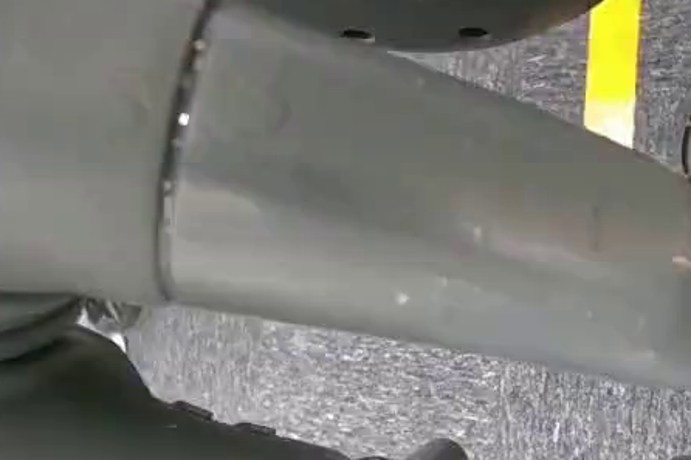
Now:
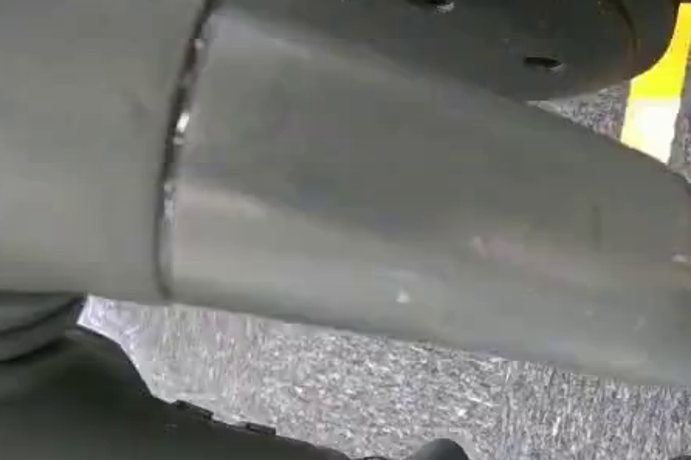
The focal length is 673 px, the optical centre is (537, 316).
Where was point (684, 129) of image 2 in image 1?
[643, 122]
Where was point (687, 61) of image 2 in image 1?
[637, 57]
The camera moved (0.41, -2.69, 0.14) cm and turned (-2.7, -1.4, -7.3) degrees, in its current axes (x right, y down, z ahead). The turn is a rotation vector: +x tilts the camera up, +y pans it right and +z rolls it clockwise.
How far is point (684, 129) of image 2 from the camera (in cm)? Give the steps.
Match in image 1: (643, 122)
Lens distortion: small
Without the rotation = (643, 122) rotated by (2.7, 1.4, 7.3) degrees = (688, 103)
Shift in y = 103 - 129 = -26 px
Pixels from centre = 103 - 316 = -213 px
Depth = (focal length * move down - pixels from centre * move ahead) / shift = (673 * (-2.69) - (-213) * 0.14) / (-26) = (-1810.37 - (-29.82)) / (-26) = -1780.55 / (-26) = 68.5 cm
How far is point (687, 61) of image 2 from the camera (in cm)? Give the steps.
Match in image 1: (637, 57)
Lens distortion: small
Without the rotation = (637, 57) rotated by (2.7, 1.4, 7.3) degrees = (691, 35)
Shift in y = 35 - 61 = -26 px
Pixels from centre = 35 - 316 = -281 px
Depth = (focal length * move down - pixels from centre * move ahead) / shift = (673 * (-2.69) - (-281) * 0.14) / (-26) = (-1810.37 - (-39.34)) / (-26) = -1771.03 / (-26) = 68.1 cm
